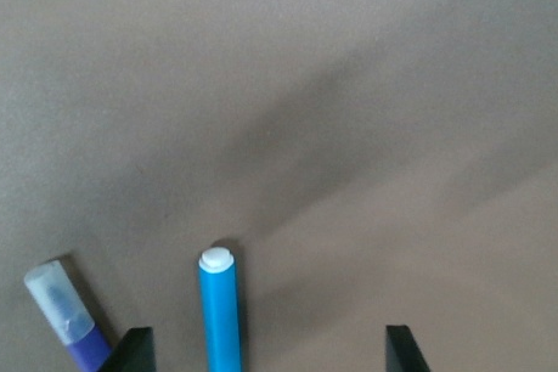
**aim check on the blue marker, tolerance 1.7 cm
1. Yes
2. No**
2

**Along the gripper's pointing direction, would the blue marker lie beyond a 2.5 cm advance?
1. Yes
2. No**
1

